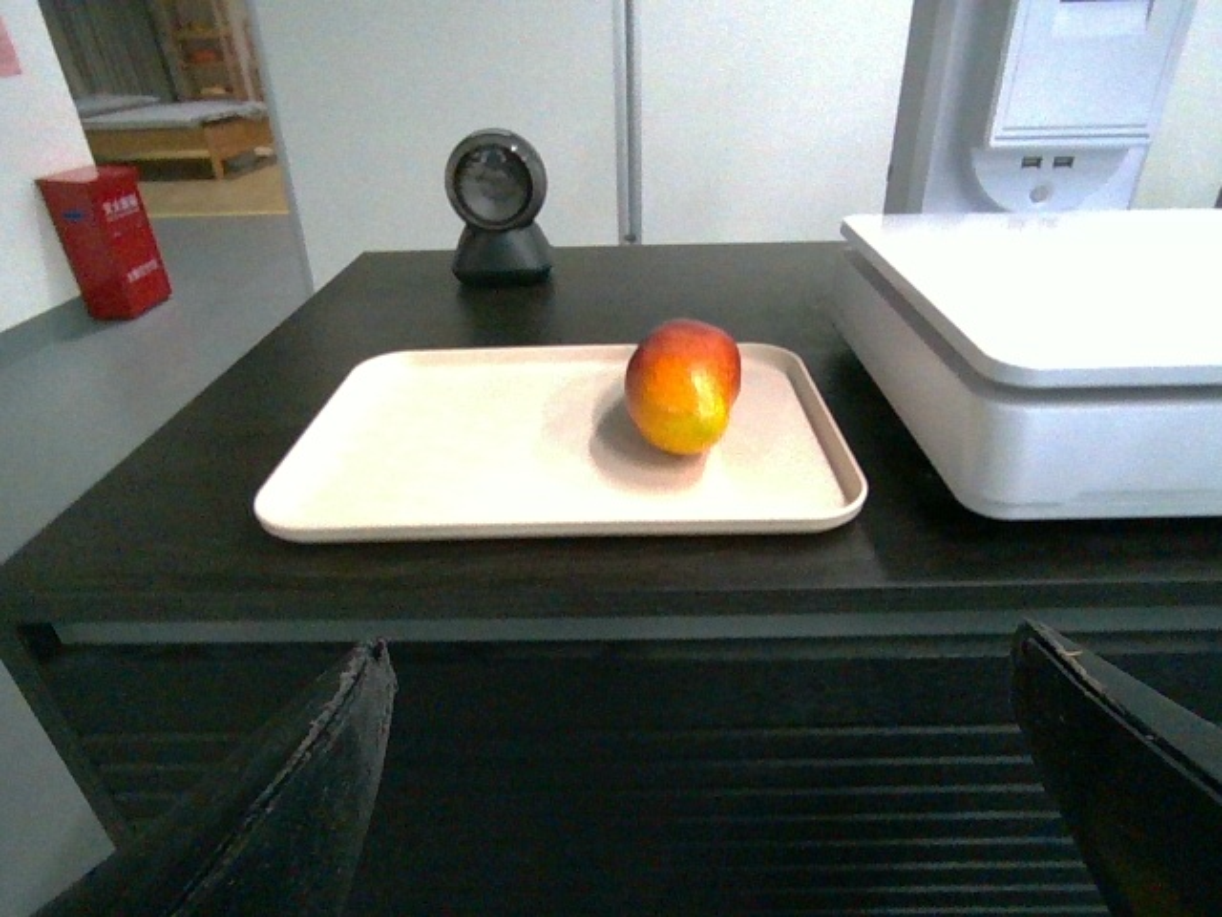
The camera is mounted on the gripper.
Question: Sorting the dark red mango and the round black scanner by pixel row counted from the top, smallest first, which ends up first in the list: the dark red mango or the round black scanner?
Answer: the round black scanner

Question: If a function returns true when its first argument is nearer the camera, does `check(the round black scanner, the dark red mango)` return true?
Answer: no

